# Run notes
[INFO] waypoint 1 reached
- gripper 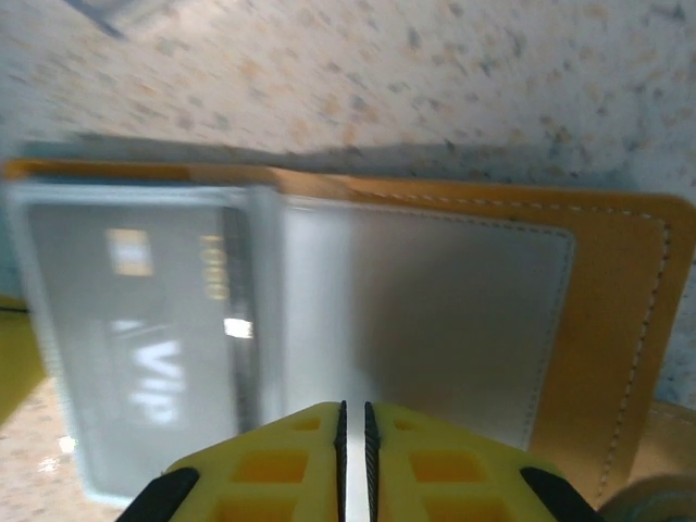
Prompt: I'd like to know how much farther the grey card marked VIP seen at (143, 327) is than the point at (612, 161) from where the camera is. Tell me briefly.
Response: About 1.0 in.

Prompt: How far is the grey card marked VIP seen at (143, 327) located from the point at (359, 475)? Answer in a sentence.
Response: My estimate is 2.7 in.

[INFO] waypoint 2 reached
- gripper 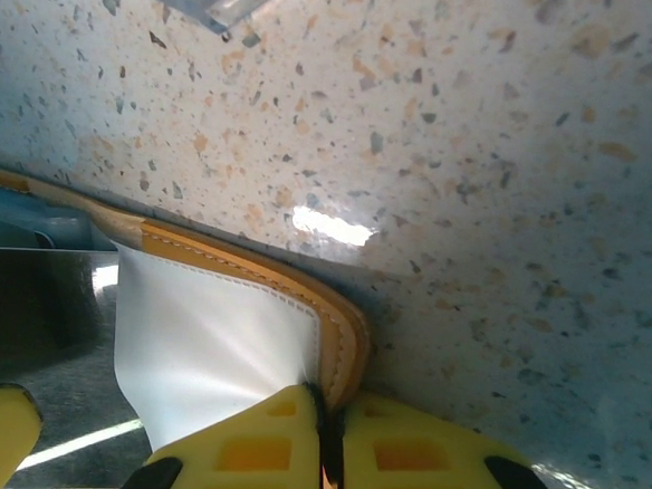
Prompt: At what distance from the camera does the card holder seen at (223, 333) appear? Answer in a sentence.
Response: Its depth is about 3.7 in.

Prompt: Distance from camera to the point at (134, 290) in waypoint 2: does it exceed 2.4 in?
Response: yes

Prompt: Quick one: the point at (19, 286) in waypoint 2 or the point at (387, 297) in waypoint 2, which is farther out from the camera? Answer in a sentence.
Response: The point at (19, 286) in waypoint 2 is farther.

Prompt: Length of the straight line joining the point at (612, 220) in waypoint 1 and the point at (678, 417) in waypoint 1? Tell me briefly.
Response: ~1.7 in

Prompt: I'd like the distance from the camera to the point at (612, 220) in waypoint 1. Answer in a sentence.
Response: The camera is 3.0 in from the point at (612, 220) in waypoint 1.

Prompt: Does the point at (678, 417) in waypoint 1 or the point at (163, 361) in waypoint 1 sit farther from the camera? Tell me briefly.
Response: Looks like the point at (163, 361) in waypoint 1.

